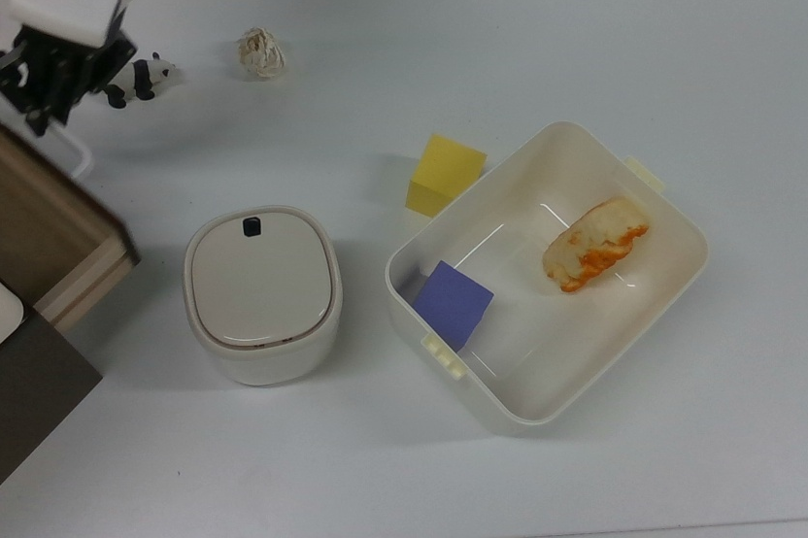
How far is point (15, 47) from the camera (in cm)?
67.3
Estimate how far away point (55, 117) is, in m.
0.77
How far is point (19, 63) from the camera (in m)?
0.68
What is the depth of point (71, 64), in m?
0.71
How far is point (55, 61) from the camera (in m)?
0.68
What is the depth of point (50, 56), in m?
0.68
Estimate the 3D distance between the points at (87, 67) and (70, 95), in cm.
4.0
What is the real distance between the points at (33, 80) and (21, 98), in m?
0.02
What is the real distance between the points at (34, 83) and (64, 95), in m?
0.04
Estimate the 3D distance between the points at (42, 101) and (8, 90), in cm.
4.2
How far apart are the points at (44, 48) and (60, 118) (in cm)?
12.2
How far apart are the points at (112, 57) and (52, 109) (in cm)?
7.8
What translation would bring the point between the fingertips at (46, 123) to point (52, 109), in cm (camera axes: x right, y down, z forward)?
0.7, -1.3, -0.3
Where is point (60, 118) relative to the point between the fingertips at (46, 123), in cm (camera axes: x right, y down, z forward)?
1.5, -0.4, -0.7
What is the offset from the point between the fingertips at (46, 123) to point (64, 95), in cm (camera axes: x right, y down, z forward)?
2.5, -2.3, -2.5
